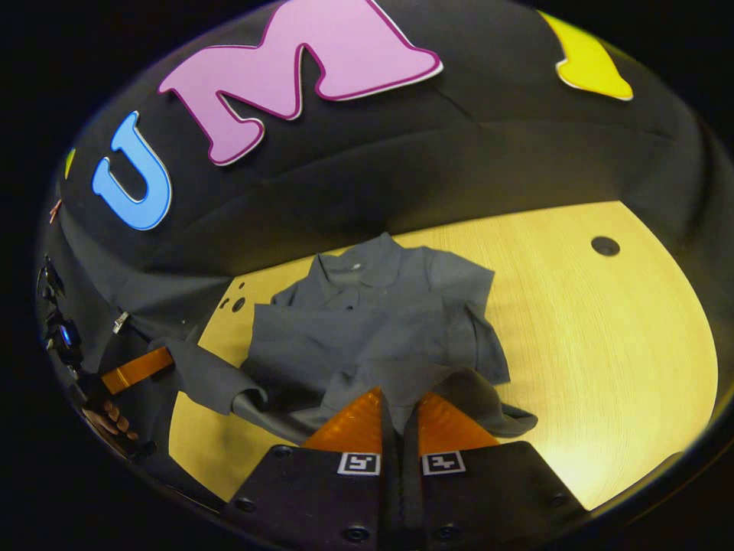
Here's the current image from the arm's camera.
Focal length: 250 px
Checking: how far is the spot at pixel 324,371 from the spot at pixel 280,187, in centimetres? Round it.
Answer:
About 33 centimetres, straight-line.
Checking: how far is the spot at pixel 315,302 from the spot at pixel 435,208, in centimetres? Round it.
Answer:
About 30 centimetres, straight-line.
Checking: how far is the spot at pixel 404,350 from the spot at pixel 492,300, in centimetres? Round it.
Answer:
About 15 centimetres, straight-line.
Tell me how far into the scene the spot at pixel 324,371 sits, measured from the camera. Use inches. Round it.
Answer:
Roughly 13 inches from the viewpoint.
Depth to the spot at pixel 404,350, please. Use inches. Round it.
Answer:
Roughly 12 inches.
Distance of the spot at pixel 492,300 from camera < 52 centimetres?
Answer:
Yes.
